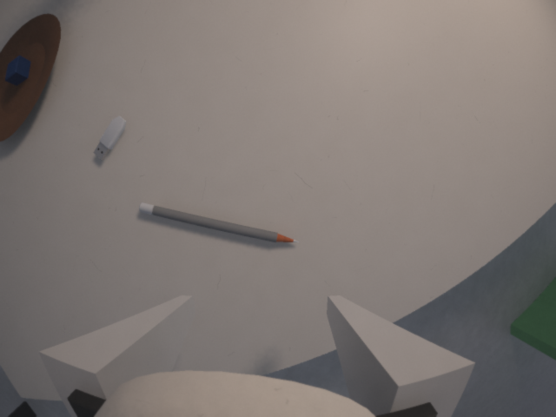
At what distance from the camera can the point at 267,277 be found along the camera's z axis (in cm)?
20.0

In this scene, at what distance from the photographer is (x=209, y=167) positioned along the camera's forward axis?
194 millimetres

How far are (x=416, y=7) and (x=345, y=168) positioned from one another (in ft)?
0.70

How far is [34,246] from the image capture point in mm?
187

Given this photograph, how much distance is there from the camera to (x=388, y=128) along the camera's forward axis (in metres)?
0.20

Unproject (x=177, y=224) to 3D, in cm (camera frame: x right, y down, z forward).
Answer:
(-7.9, 1.3, 19.5)

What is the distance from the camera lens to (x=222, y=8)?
18.6 cm

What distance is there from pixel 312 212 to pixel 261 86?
109mm

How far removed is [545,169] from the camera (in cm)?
21.3

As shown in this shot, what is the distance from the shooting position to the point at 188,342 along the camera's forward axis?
0.656 feet

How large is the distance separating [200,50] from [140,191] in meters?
0.13

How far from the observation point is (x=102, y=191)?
19.0 cm

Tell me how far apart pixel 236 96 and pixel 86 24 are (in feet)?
0.69

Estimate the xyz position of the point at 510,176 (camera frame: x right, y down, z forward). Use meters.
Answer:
(0.263, -0.036, 0.209)
